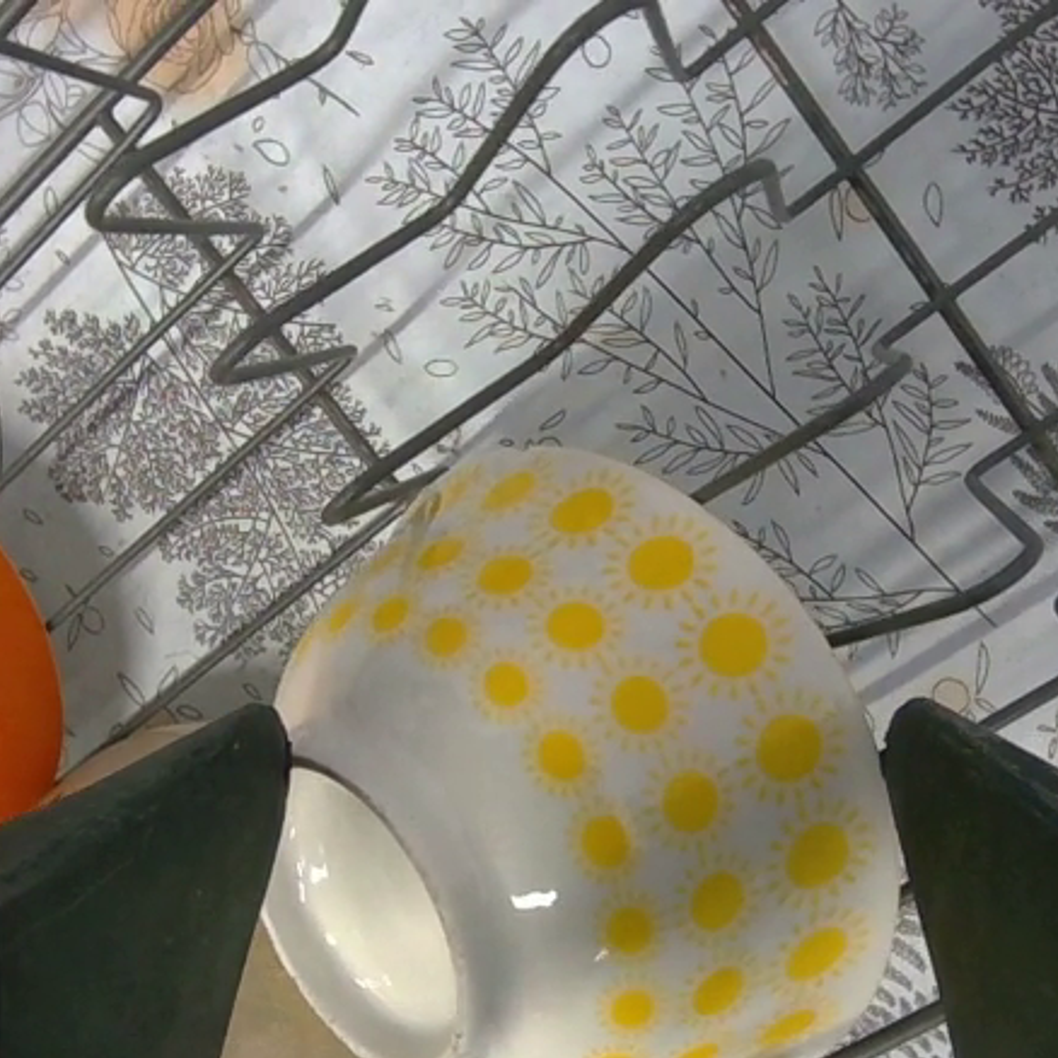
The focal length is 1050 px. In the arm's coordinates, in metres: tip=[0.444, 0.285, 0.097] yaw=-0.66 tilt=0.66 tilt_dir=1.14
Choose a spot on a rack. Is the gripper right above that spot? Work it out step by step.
Rack: at (259, 356)
Spot straight below the gripper: (586, 719)
Error right in the image ≈ -0.094 m
Error up in the image ≈ 0.050 m
Image right, in the arm's axes = (cos(yaw), sin(yaw)) = (cos(-0.66), sin(-0.66)) = (0.790, -0.613)
Image up, in the arm's axes = (-sin(yaw), cos(yaw)) = (0.613, 0.790)
Move = error right × image right + error up × image up = -0.094 × (0.790, -0.613) + 0.050 × (0.613, 0.790) = (-0.044, 0.097) m
New position = tip + move = (0.444, 0.285) + (-0.044, 0.097) = (0.400, 0.382) m
Distance to move = √((-0.044)² + 0.097²) = 0.107 m
Lined up (within 0.02 m)? 0.107 ≥ 0.02, so no
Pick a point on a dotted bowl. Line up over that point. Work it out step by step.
Dotted bowl: at (578, 911)
Spot straight below the gripper: (586, 719)
Error right in the image ≈ 0.003 m
Error up in the image ≈ -0.020 m
Image right, in the arm's axes = (cos(yaw), sin(yaw)) = (cos(-0.66), sin(-0.66)) = (0.790, -0.613)
Image up, in the arm's axes = (-sin(yaw), cos(yaw)) = (0.613, 0.790)
Move = error right × image right + error up × image up = 0.003 × (0.790, -0.613) + (-0.020) × (0.613, 0.790) = (-0.010, -0.018) m
New position = tip + move = (0.444, 0.285) + (-0.010, -0.018) = (0.434, 0.267) m
Distance to move = √((-0.010)² + (-0.018)²) = 0.021 m
Lined up already (within 0.02 m)? 0.021 ≥ 0.02, so no
